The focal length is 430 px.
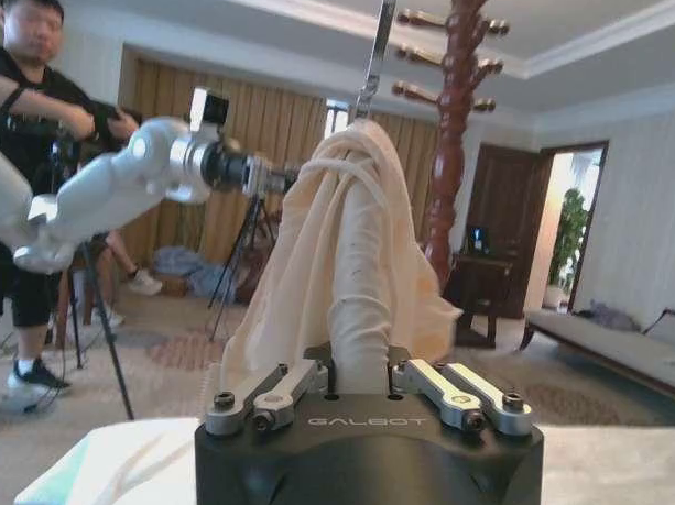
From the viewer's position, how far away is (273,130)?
16.823ft

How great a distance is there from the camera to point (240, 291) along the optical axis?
13.143 feet

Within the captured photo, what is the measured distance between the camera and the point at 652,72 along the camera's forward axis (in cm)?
348.7

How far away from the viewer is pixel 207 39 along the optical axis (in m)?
4.168

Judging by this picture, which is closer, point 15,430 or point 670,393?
point 15,430

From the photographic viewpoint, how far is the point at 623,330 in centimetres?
364.6

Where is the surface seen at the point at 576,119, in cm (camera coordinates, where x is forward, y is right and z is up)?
(474.7, 262.8, 146.8)

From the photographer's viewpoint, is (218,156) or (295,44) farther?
(295,44)

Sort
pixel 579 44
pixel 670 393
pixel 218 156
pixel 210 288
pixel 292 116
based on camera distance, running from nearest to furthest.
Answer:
pixel 218 156 < pixel 670 393 < pixel 579 44 < pixel 210 288 < pixel 292 116

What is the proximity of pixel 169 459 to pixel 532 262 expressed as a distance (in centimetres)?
530.6

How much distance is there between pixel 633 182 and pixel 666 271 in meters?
0.903

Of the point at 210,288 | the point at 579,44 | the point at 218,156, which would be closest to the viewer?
the point at 218,156

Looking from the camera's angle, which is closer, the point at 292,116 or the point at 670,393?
the point at 670,393

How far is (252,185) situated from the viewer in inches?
20.70

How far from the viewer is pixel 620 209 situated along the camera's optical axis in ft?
13.363

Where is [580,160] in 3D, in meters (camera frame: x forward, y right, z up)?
(4.760, 2.684, 1.022)

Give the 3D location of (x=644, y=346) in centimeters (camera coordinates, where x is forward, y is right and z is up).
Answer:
(323.4, 231.3, -70.6)

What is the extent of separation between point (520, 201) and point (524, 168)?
39.1 centimetres

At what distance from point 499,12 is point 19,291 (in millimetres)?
3445

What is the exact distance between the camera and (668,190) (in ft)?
11.984

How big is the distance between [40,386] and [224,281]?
2.260 m

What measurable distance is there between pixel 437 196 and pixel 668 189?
3.660m

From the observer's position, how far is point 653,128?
3858mm
